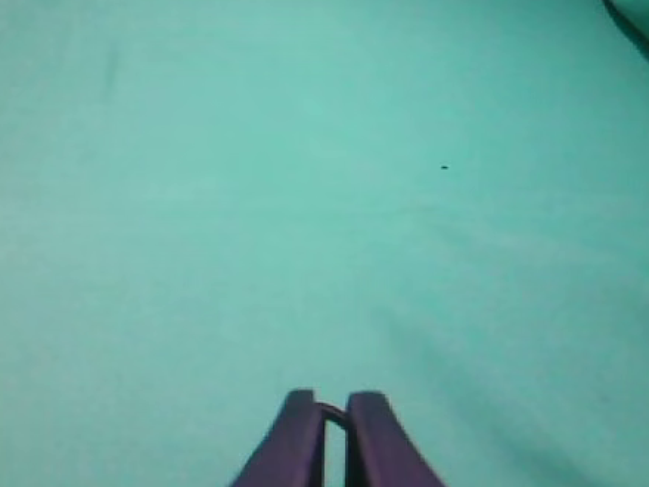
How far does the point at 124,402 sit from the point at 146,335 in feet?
0.105

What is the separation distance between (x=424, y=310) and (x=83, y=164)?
20.2 cm

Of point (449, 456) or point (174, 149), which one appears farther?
point (174, 149)

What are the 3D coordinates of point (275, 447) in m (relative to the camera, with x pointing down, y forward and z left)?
(0.026, 0.094, 0.006)

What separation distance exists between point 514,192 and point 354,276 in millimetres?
103

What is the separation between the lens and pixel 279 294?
0.321m

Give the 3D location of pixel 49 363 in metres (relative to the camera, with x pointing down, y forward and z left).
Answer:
(0.049, 0.300, 0.112)

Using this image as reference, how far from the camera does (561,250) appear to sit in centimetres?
33.8

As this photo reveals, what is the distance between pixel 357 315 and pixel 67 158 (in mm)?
190

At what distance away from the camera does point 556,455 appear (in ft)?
0.866

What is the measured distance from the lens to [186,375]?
0.292 metres

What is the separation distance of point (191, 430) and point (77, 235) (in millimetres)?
126

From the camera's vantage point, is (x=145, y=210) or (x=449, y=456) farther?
(x=145, y=210)

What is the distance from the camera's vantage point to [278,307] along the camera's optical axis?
0.316 meters

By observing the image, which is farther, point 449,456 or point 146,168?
point 146,168

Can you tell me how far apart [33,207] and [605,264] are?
10.93 inches

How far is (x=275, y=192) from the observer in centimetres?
37.1

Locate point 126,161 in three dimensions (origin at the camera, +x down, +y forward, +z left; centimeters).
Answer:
(-4.4, 39.1, 10.7)

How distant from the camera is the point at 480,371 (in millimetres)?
291

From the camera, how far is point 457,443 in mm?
268

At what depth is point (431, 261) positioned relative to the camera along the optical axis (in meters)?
0.335
